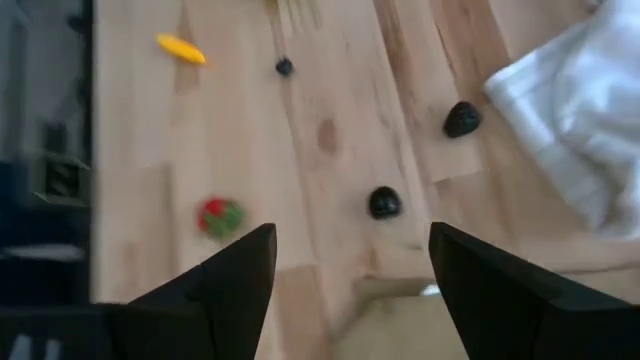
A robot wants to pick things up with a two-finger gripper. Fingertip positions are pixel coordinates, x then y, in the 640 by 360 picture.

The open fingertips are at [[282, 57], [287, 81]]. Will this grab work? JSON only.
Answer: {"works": true}

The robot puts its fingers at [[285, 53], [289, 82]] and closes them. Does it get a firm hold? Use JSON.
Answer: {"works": true}

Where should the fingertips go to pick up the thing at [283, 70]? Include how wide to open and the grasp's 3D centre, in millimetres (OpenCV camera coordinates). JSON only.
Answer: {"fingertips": [[283, 52], [288, 84]], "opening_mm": 32, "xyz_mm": [-36, -99, 288]}

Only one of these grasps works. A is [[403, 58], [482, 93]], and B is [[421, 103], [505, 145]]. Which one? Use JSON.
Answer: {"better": "B", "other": "misses"}

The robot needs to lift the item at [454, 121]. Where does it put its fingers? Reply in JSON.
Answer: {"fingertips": [[432, 115], [491, 133]]}

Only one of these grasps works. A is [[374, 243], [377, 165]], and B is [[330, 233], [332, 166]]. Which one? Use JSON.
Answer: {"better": "A", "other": "misses"}

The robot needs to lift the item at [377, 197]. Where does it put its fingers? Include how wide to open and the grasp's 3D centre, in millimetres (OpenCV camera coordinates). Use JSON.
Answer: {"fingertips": [[380, 169], [384, 239]], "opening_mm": 53, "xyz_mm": [42, 18, 244]}

